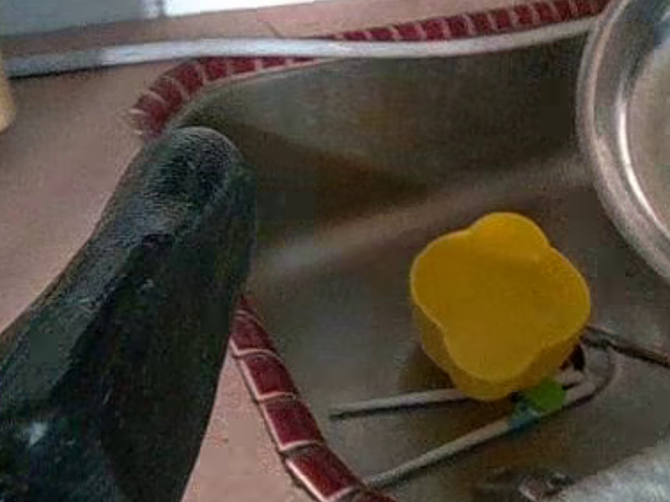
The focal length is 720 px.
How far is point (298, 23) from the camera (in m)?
0.446
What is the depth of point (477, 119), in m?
0.498
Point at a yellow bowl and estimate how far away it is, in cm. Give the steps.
Pixel: (500, 304)
Endpoints: (436, 240), (555, 371)
Size in the image = √((555 − 436)² + (371 − 240)²) = 177 px
Actual size ≈ 10.0 cm
Depth = focal length × actual size ÷ size in the image = 720 × 10.0 ÷ 177 = 40.7 cm
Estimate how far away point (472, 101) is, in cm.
48.8
